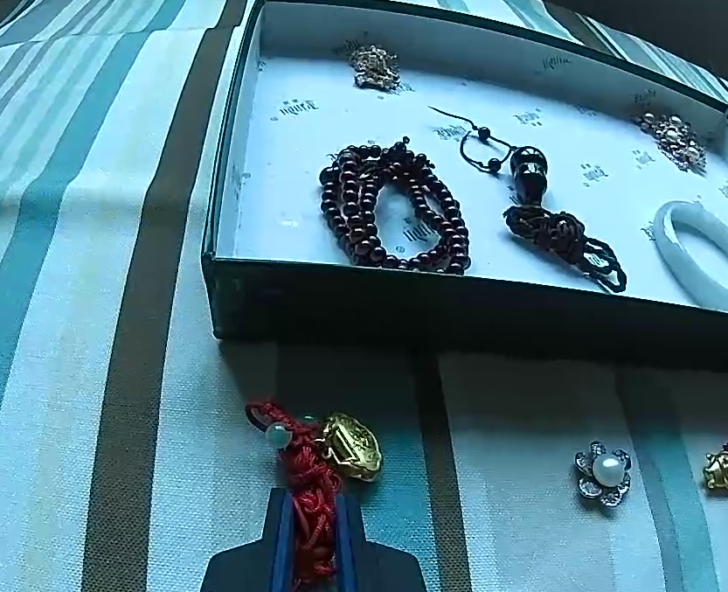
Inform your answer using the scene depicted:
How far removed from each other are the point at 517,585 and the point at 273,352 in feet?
0.317

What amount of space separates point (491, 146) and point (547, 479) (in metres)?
0.163

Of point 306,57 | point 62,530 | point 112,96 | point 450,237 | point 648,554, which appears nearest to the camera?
point 62,530

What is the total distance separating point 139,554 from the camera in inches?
4.43

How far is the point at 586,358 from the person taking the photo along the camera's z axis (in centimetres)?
17.6

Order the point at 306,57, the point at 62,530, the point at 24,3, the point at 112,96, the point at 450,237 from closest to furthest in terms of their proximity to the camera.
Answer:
the point at 62,530
the point at 450,237
the point at 112,96
the point at 306,57
the point at 24,3

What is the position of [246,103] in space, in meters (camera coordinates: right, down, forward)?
(-0.048, -0.084, 0.218)

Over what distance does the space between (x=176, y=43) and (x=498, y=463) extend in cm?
28.1

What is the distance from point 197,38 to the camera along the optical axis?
0.288 m

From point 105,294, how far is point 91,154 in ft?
0.265

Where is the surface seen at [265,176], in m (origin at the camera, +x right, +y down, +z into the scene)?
(-0.038, -0.048, 0.205)

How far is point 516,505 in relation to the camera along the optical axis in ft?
0.457

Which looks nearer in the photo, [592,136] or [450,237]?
[450,237]

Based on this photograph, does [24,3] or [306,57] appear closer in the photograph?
[306,57]

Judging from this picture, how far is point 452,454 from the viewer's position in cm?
14.6

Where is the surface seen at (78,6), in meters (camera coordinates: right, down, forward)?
(-0.226, -0.252, 0.356)

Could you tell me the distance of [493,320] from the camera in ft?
0.507

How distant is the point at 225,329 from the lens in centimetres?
15.1

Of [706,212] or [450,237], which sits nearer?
[450,237]

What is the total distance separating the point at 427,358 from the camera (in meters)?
0.165

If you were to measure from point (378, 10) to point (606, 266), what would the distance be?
0.185 m

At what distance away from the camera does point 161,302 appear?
0.529ft

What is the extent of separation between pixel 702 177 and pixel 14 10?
0.568 m
